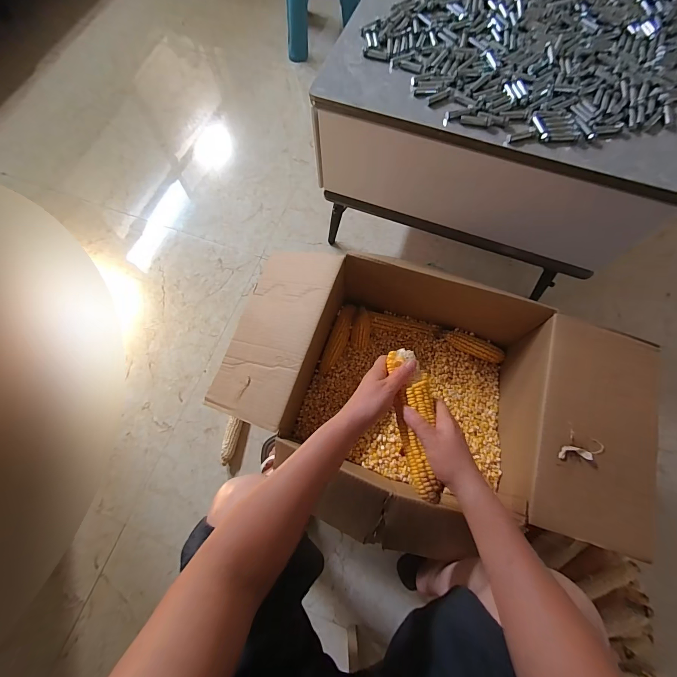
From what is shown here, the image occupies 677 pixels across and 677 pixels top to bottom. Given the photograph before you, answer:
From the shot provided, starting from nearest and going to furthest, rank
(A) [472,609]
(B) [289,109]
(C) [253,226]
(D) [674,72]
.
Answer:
1. (A) [472,609]
2. (D) [674,72]
3. (C) [253,226]
4. (B) [289,109]

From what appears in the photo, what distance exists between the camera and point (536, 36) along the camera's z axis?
641 millimetres

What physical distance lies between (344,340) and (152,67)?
1460 millimetres

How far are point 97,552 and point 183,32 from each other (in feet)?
6.349

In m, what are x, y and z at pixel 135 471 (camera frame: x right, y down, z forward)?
(-0.523, 0.343, 0.862)

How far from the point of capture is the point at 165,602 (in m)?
0.266

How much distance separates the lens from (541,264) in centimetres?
81.5

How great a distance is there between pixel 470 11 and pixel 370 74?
0.269 metres

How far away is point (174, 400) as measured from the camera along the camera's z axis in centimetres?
91.9

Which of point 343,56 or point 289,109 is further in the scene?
point 289,109

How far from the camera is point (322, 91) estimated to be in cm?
62.5

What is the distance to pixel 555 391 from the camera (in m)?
0.614

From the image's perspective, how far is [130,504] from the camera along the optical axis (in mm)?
834

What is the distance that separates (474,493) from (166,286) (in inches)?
39.87

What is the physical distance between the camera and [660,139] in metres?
0.570

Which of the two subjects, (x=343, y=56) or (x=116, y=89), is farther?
(x=116, y=89)

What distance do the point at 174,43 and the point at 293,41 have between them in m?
0.516

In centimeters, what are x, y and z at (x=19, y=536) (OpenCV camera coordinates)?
(-118.2, 73.3, 123.6)

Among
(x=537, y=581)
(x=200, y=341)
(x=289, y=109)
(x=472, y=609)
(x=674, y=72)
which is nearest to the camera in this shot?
(x=537, y=581)

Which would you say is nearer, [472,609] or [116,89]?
[472,609]

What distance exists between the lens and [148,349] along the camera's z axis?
963mm

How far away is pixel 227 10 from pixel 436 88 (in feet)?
4.921

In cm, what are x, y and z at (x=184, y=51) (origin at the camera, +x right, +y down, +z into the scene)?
(-63.2, -117.9, 137.4)
